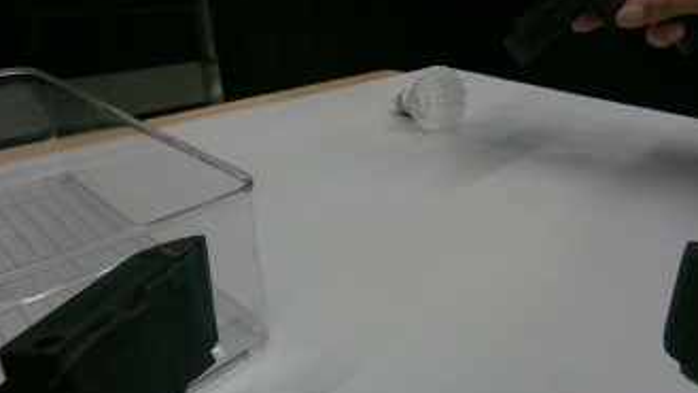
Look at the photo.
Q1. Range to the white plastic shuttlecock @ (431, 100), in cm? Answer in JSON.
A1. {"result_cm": 46.9}

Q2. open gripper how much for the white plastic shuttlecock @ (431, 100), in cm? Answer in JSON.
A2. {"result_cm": 6.0}

